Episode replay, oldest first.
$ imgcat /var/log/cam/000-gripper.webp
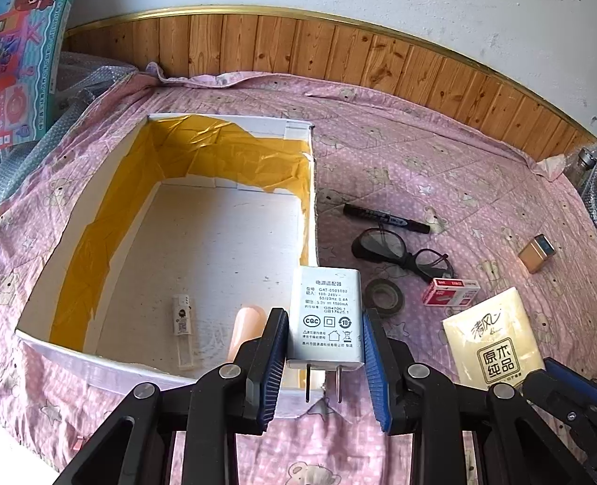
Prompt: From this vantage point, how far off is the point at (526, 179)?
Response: 0.610 m

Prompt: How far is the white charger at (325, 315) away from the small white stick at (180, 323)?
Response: 0.207 m

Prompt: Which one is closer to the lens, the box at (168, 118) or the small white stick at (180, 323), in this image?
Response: The small white stick

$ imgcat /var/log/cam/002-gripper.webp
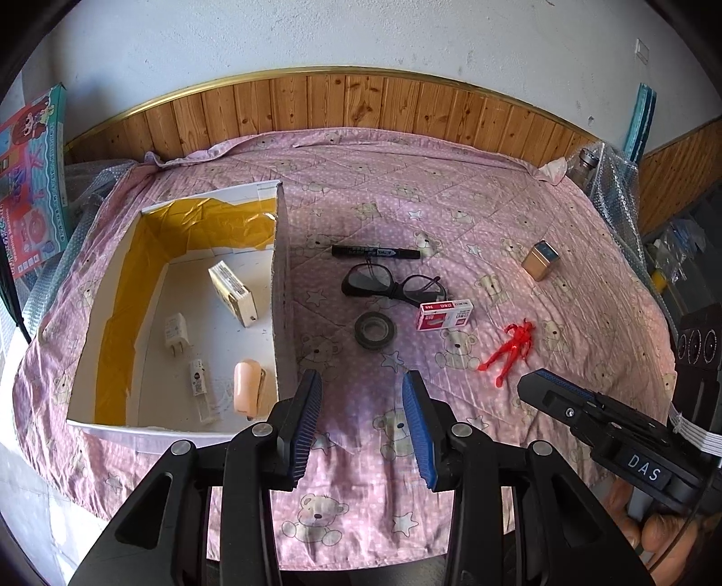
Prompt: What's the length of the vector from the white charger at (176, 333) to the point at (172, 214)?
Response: 0.169 m

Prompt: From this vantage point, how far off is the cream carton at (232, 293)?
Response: 0.294 m

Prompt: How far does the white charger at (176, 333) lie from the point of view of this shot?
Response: 0.293 m

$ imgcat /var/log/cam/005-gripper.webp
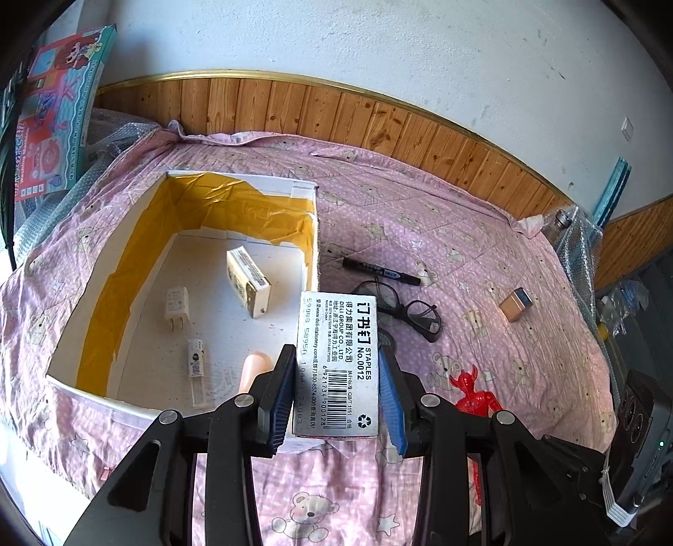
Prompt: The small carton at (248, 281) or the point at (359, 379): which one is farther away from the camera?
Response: The small carton at (248, 281)

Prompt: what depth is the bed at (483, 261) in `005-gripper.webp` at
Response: 0.538 m

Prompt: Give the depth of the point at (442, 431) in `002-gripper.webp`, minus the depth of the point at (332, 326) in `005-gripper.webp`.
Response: -0.039 m

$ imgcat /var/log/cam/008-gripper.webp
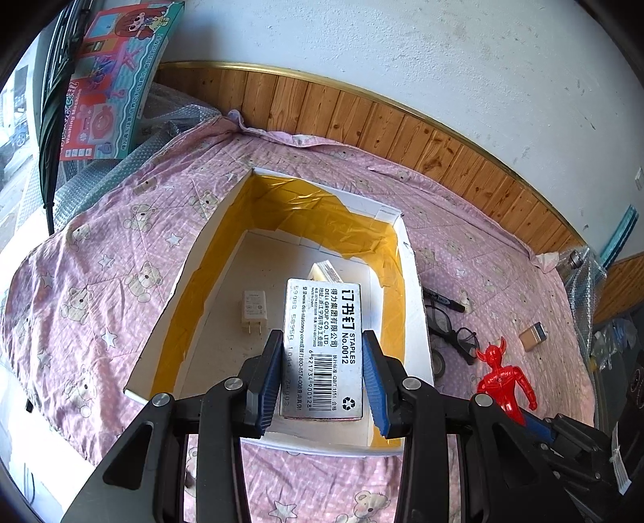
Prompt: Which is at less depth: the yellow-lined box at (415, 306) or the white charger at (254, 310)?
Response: The yellow-lined box

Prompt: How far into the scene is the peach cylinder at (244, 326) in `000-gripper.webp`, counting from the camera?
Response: 0.242 m

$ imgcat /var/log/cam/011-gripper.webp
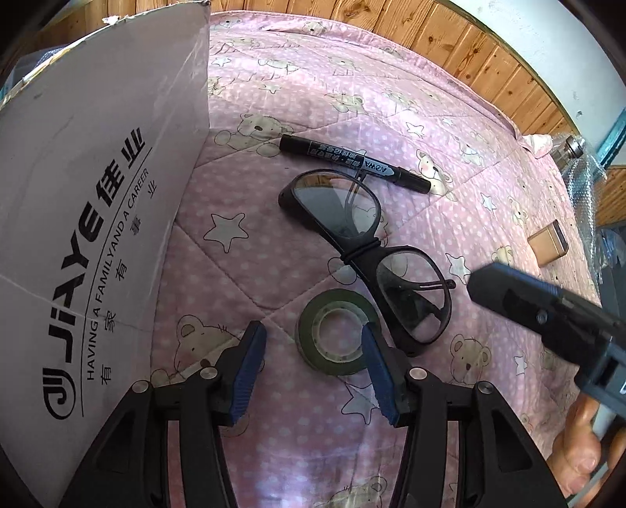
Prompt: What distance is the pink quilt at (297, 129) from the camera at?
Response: 0.190 m

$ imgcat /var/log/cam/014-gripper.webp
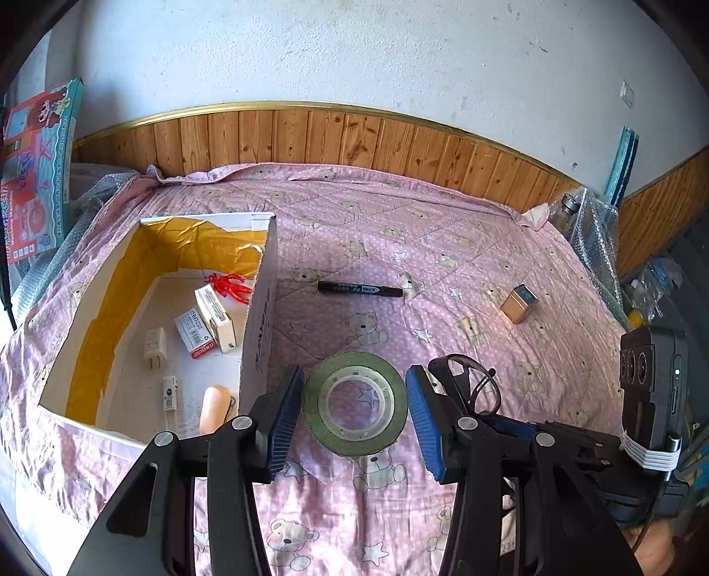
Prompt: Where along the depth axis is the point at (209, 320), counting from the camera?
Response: 0.288 m

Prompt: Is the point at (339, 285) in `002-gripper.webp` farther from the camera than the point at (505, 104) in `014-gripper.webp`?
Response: No

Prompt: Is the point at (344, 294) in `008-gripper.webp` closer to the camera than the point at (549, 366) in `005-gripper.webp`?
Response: Yes

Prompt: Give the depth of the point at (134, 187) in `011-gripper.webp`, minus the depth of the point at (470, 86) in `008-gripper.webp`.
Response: -0.351 m

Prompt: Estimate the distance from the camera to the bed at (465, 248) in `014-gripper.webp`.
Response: 0.576 m

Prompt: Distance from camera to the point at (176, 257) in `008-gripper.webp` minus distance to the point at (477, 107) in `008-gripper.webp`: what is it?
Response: -0.138 m

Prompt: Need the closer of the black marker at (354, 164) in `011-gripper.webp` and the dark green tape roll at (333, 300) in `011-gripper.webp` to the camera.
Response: The dark green tape roll

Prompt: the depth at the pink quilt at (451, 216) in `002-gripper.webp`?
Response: 0.487 m

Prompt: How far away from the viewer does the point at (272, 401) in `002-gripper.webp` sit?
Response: 0.279 m

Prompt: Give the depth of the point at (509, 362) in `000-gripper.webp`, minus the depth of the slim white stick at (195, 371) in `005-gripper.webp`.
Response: -0.116 m

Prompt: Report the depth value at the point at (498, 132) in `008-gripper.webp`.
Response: 0.488 m

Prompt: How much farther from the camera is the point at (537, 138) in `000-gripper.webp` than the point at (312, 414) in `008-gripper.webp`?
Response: 0.528 m

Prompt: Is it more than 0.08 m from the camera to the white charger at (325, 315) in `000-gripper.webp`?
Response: Yes

